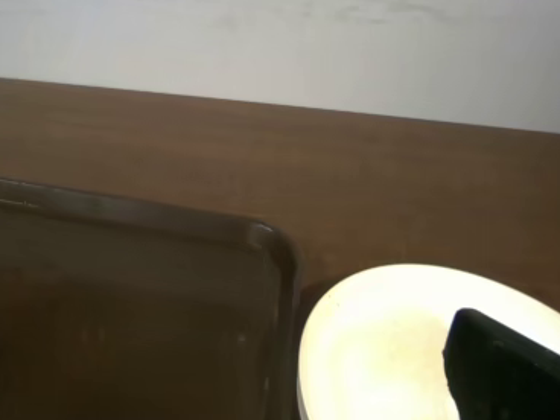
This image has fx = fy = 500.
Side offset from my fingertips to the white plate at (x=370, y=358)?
Right by 96 millimetres
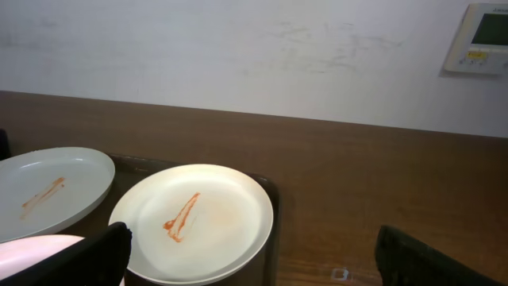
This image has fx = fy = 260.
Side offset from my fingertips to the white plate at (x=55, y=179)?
Left by 285 millimetres
